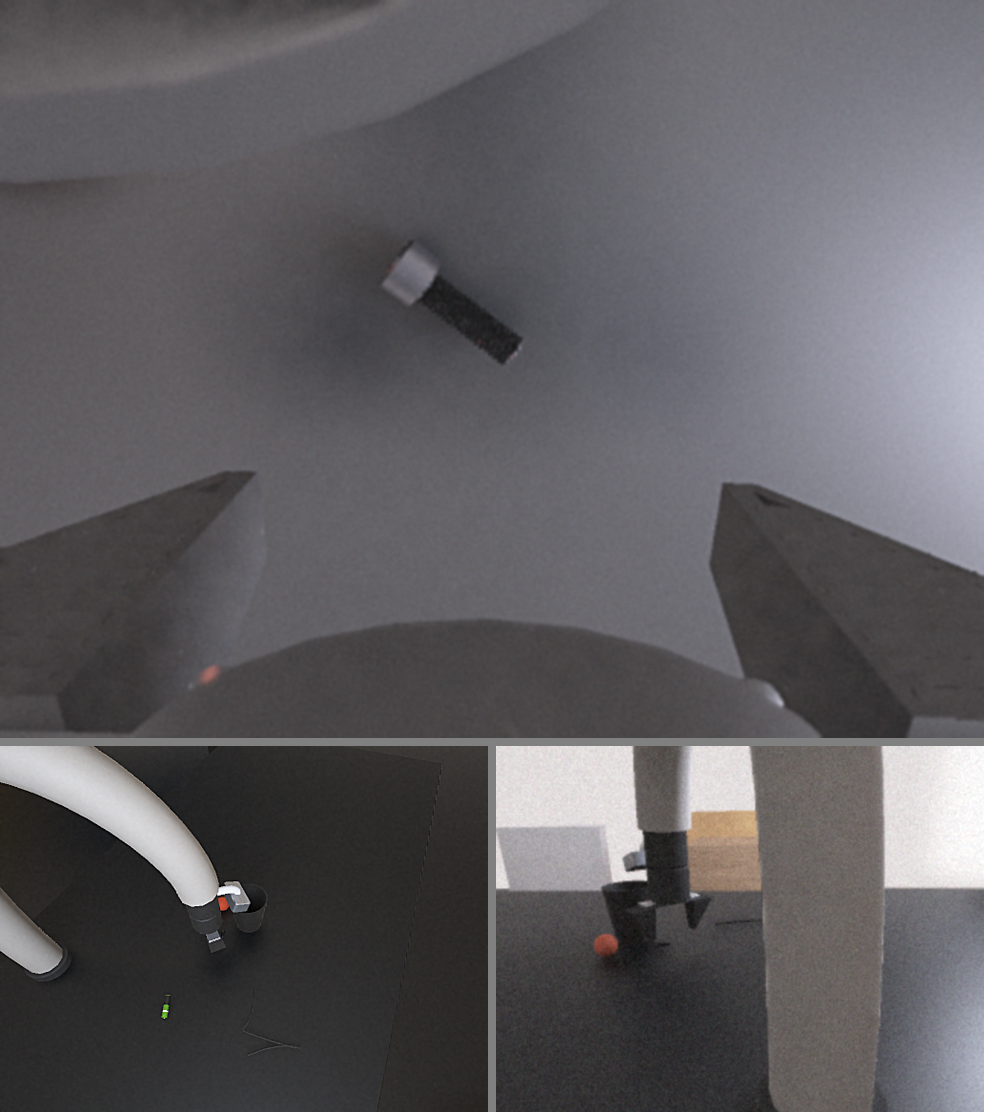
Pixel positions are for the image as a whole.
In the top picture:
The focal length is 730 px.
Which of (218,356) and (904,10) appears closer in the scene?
(904,10)

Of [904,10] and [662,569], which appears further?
[662,569]

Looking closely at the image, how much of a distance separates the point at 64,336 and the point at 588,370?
90 millimetres

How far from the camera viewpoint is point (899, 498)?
0.13 m

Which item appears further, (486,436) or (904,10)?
(486,436)

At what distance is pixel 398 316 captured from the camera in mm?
122

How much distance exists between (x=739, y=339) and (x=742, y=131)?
0.110ft

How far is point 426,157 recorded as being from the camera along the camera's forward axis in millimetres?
113

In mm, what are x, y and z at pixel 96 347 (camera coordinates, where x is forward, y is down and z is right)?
(125, -4, -68)

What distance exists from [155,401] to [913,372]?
0.433ft

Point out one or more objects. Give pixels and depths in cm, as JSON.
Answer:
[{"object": "bolt", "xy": [448, 302], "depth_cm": 11.4}]

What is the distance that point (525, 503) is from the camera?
0.14 metres

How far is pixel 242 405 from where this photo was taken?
0.13m

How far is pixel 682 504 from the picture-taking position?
0.14 metres

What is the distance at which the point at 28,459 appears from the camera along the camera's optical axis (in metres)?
0.13

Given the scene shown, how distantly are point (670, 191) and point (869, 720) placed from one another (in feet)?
0.26

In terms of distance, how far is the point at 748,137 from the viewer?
4.37 inches

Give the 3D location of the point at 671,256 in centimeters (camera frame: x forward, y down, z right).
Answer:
(11.8, -1.8, 2.9)
